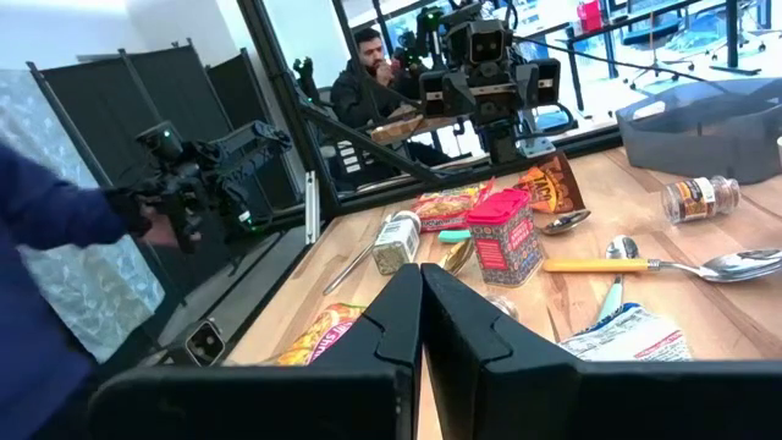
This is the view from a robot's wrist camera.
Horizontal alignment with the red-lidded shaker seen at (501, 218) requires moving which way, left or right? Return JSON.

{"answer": "right"}

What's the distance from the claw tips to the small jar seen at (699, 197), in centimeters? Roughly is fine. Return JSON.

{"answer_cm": 41}

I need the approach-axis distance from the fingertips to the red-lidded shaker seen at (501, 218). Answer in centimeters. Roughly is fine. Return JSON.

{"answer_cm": 27}

